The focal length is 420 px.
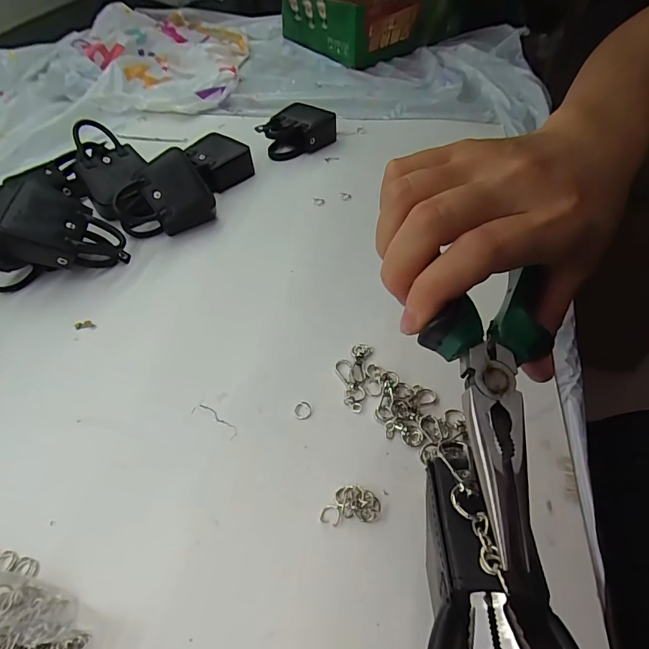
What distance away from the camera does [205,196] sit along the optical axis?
437mm

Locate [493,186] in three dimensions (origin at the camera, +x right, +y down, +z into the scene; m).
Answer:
(0.066, -0.054, 0.162)

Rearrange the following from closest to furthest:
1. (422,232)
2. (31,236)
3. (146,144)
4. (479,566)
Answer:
(479,566)
(422,232)
(31,236)
(146,144)

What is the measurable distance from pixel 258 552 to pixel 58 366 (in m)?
0.239

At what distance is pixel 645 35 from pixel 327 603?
1.307ft

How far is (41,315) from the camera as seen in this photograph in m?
0.392

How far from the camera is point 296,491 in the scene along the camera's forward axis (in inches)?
10.90

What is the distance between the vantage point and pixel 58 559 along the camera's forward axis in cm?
25.2

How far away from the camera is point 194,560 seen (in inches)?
9.89

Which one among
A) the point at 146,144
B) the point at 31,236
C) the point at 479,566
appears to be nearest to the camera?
the point at 479,566

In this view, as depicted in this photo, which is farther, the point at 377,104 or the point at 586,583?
the point at 377,104

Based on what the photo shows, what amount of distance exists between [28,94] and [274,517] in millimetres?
789

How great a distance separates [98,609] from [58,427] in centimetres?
13.7

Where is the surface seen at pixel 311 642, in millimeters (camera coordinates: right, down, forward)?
(-7, 169, 221)

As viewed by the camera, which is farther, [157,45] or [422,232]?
[157,45]

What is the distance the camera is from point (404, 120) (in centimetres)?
61.4

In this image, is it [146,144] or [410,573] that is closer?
[410,573]

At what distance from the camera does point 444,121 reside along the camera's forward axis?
606mm

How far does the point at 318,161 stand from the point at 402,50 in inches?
16.37

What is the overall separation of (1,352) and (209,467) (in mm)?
230

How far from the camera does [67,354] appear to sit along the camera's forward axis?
0.364 meters

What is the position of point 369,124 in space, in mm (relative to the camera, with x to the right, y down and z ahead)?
(65, -293, 607)

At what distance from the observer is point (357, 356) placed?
337mm
